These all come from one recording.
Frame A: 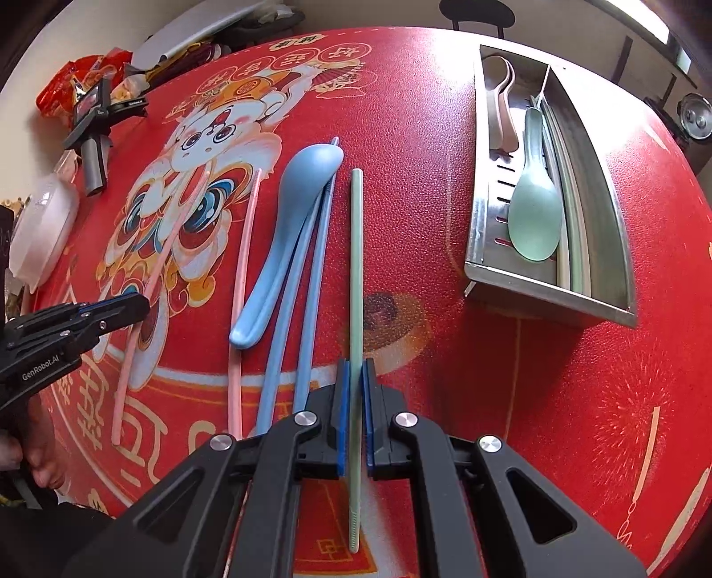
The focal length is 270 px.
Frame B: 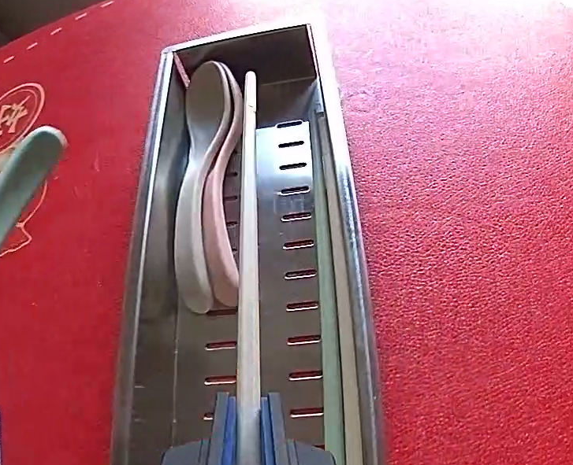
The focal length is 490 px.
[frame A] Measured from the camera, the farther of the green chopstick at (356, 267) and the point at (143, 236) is the point at (143, 236).
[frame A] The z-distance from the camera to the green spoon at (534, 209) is 13 cm.
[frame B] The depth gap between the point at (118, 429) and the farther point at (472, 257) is 6 cm.
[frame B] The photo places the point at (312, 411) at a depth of 19 cm.
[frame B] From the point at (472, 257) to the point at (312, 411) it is 10 cm.
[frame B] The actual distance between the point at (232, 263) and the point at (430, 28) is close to 22 cm.
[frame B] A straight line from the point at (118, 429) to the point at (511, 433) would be 16 cm long.
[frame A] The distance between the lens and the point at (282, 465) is 6 cm.
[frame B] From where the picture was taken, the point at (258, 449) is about 11 cm away.
